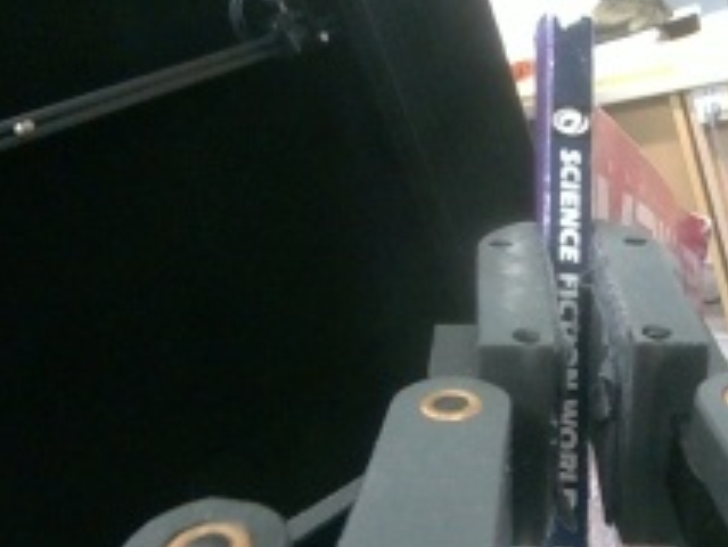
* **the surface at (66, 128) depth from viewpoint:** 1.26 metres
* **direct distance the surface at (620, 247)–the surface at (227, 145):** 1.38 metres
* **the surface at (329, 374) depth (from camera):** 1.60 metres
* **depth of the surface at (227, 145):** 1.43 metres
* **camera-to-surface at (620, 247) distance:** 0.10 metres
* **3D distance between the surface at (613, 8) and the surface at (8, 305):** 1.55 metres
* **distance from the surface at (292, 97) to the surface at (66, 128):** 0.42 metres
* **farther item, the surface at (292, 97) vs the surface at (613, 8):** the surface at (613, 8)
